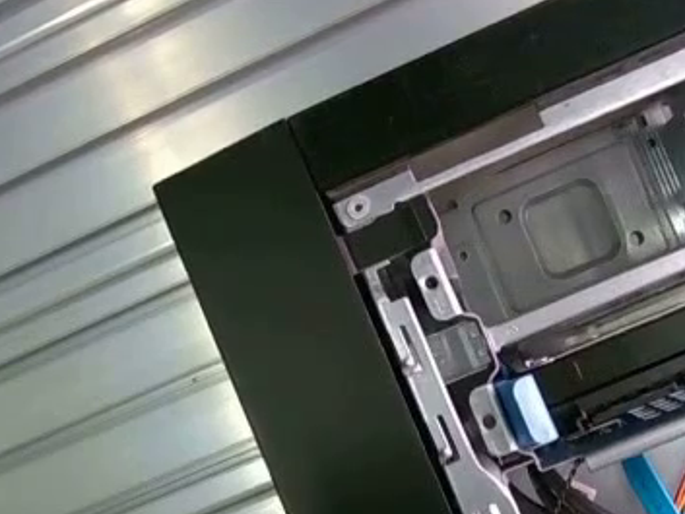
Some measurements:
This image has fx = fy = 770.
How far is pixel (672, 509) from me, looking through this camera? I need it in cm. approx. 21.1cm
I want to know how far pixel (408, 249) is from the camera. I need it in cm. approx. 17.6cm
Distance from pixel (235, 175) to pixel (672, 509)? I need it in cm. approx. 15.4cm
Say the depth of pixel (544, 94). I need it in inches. approx. 6.6in
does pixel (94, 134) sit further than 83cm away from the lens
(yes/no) no
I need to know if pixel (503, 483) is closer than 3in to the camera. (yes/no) no
